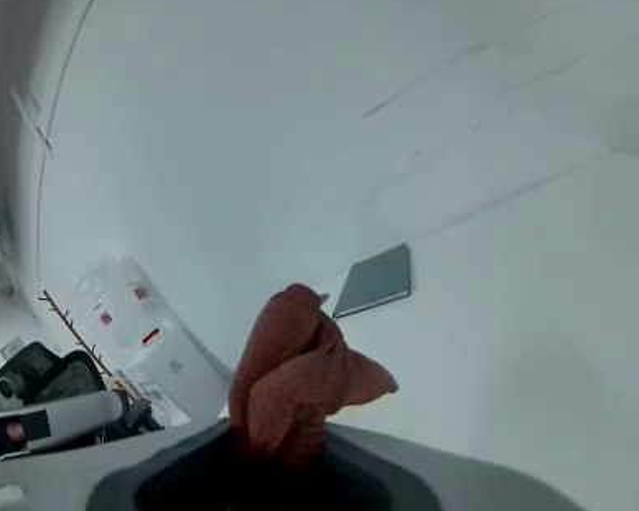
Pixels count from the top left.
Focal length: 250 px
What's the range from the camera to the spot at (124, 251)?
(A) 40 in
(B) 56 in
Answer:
A
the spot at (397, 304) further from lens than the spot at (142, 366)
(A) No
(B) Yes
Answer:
A
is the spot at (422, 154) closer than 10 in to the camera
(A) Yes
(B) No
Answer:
B
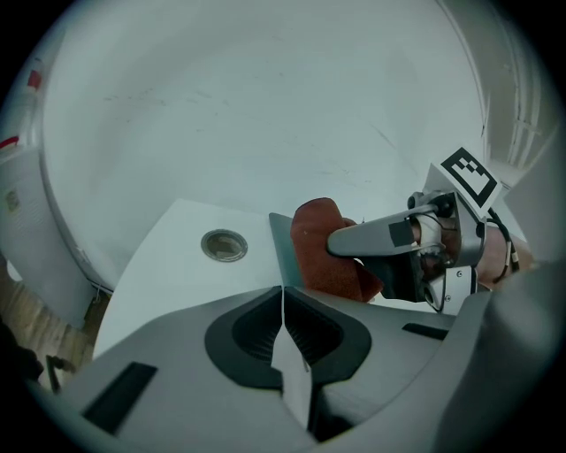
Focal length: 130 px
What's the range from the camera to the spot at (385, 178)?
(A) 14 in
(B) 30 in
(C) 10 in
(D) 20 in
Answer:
A
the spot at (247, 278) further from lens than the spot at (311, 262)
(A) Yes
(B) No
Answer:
A
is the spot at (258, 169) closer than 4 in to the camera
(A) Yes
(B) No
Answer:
B
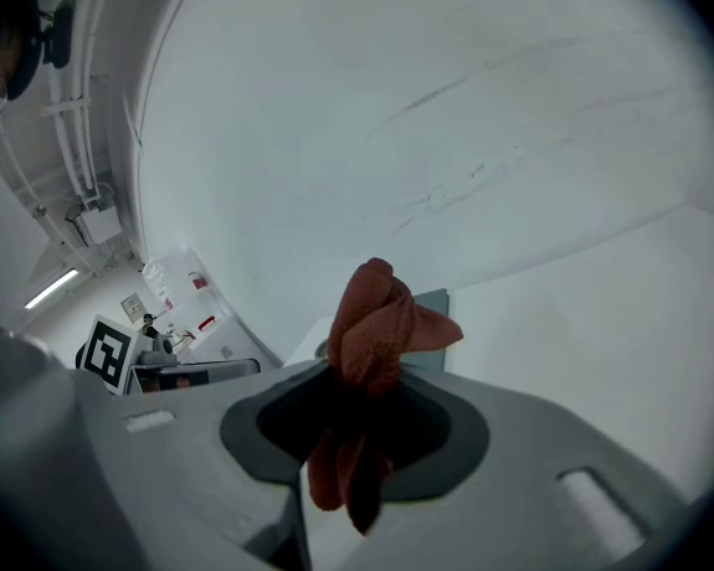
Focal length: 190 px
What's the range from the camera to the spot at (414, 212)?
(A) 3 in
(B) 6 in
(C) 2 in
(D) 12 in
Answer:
D
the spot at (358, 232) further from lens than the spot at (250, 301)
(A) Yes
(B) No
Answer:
B
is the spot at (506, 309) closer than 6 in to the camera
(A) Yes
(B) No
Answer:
B
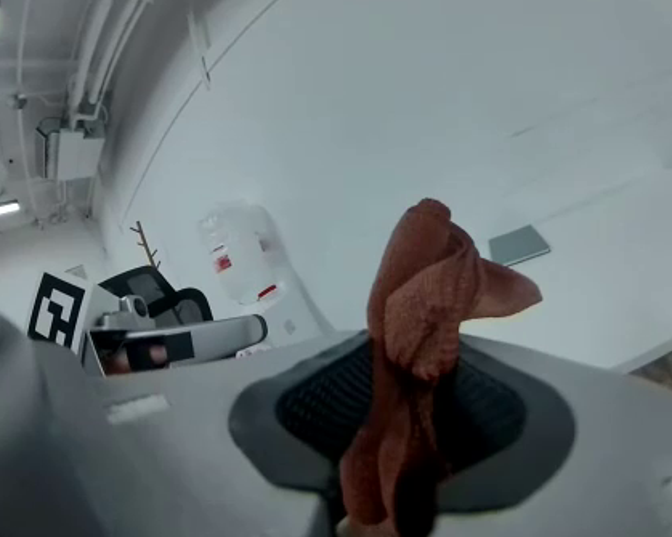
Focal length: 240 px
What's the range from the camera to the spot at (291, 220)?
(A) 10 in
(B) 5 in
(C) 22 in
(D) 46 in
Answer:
D
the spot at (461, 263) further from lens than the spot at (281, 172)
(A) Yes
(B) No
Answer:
B
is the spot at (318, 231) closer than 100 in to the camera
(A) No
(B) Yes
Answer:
B
